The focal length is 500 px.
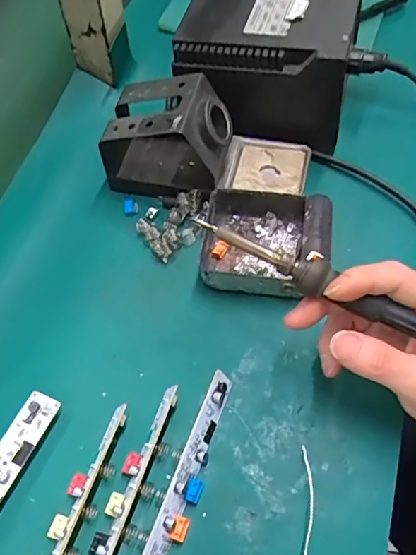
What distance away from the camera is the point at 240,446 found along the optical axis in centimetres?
31.7

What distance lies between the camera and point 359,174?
16.98 inches

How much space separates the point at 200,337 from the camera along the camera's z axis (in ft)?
1.186

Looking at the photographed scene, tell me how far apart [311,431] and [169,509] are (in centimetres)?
10.4

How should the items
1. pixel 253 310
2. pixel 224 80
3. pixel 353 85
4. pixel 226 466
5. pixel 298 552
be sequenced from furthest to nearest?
pixel 353 85
pixel 224 80
pixel 253 310
pixel 226 466
pixel 298 552

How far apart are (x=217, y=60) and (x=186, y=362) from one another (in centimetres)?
23.7

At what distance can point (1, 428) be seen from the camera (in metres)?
0.334

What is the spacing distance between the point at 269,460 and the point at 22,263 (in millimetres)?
238

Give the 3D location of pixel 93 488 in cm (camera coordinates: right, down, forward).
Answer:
(-6.9, 12.7, 29.7)

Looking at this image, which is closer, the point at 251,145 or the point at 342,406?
the point at 342,406

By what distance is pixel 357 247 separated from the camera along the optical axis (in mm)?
465

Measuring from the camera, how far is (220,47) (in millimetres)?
405

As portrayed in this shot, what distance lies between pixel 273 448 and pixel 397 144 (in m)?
0.316

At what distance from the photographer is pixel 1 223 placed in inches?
16.42

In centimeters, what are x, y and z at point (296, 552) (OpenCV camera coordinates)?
(5.1, 15.9, 28.1)

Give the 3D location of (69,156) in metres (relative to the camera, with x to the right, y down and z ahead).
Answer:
(-0.123, -0.107, 0.460)

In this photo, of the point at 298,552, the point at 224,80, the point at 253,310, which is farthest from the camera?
the point at 224,80

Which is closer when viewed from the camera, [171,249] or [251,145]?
[171,249]

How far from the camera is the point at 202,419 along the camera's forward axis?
31.5cm

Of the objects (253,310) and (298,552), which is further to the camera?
(253,310)

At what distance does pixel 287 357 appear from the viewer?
0.351m

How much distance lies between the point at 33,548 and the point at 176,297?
18.8 centimetres

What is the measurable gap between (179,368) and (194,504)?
9.2cm
